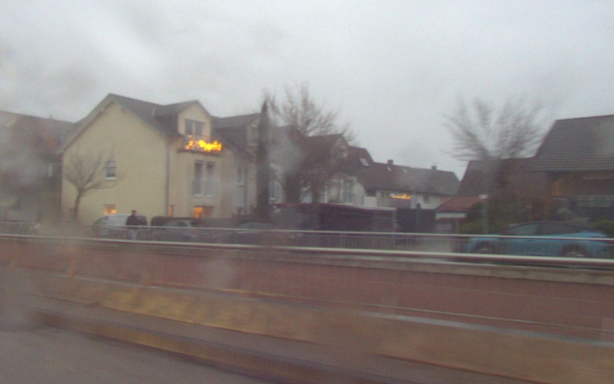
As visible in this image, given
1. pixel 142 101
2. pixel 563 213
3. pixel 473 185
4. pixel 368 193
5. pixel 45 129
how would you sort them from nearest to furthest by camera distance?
pixel 563 213 → pixel 142 101 → pixel 45 129 → pixel 368 193 → pixel 473 185

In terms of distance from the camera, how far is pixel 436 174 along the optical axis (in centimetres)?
7792

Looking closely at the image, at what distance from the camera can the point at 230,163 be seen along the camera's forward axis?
1481 inches

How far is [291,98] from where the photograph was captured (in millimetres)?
32782

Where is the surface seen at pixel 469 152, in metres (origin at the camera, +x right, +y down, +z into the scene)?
(4.46, -1.05, 15.85)

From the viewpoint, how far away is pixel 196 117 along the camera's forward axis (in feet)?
118

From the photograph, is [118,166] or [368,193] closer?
[118,166]

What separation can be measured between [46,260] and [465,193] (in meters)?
61.4

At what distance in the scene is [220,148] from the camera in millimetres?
37666

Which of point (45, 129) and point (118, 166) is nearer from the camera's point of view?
point (118, 166)

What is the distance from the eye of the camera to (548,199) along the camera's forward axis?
99.8 ft

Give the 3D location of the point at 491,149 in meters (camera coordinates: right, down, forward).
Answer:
(4.87, -1.09, 15.27)

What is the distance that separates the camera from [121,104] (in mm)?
34968

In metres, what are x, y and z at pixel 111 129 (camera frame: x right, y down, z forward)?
(-13.12, -4.06, 35.86)

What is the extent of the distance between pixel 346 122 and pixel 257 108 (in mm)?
5283

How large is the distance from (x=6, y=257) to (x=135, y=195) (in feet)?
80.2

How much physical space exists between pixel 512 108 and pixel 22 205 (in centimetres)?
4256

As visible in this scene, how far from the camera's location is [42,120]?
164ft

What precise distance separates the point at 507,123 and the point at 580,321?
530 cm

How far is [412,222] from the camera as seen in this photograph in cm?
3682

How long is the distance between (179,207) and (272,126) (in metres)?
7.73

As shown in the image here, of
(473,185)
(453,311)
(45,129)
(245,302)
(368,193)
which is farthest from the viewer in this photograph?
(473,185)

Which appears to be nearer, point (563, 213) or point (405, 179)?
point (563, 213)
